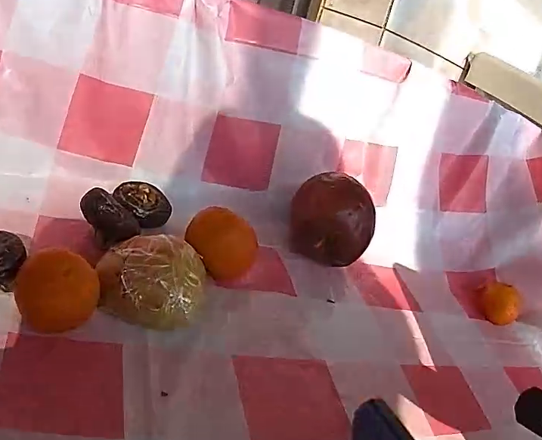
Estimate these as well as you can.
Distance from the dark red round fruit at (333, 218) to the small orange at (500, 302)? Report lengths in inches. ~6.9 inches
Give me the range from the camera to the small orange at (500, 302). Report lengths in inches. ~14.4 inches
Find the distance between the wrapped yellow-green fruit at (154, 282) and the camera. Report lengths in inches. ~8.8 inches
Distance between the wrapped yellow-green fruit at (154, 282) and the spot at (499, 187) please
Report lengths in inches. ~14.0 inches
